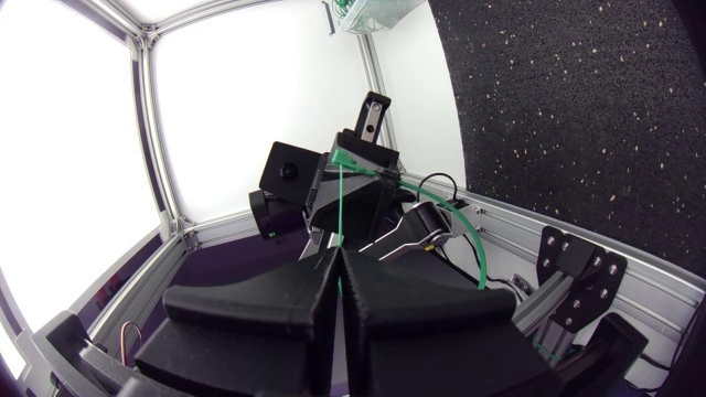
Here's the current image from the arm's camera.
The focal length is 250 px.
What's the z-distance of pixel column 395, row 116 from the camera? [cm] Answer: It's 75.6 cm away.
Checking: how far is pixel column 425, row 127 from pixel column 395, row 116? [cm] Answer: roughly 16.3 cm
Is pixel column 425, row 127 more remote from the camera than pixel column 522, row 224? Answer: yes
What depth does the camera see pixel column 366, row 182 at? [cm] Answer: Roughly 11.3 cm.
depth from camera for pixel column 278, row 244
[cm] Answer: 285.3 cm from the camera.
